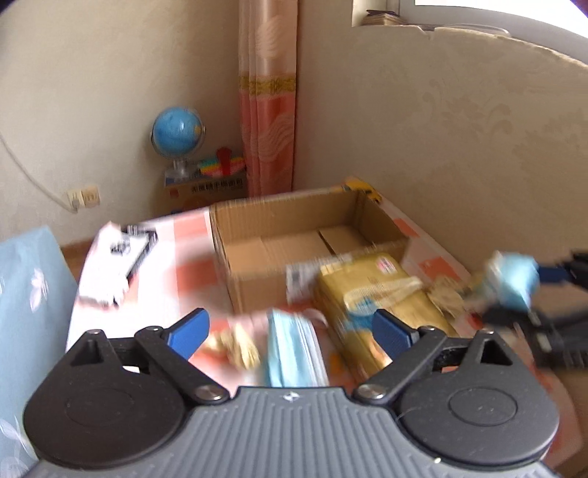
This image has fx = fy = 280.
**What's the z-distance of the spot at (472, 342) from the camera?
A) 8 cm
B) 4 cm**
A

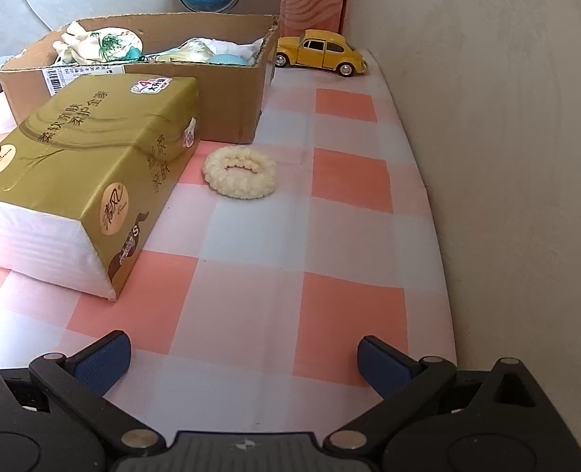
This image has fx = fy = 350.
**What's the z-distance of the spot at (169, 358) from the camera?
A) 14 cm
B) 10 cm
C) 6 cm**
A

